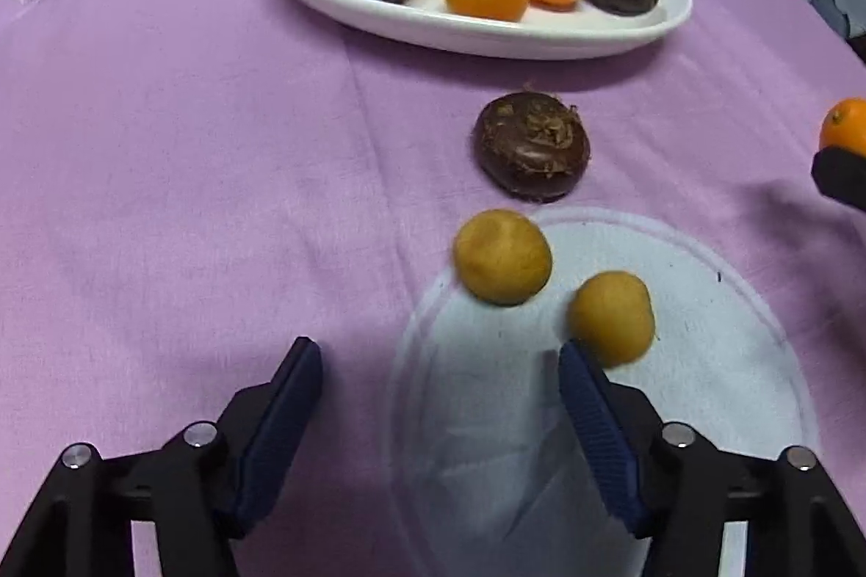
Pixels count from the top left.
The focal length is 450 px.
Question: How wide is the dark brown fruit from the gripper's point of view in millimetres? Answer in JSON.
Answer: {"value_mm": 41}

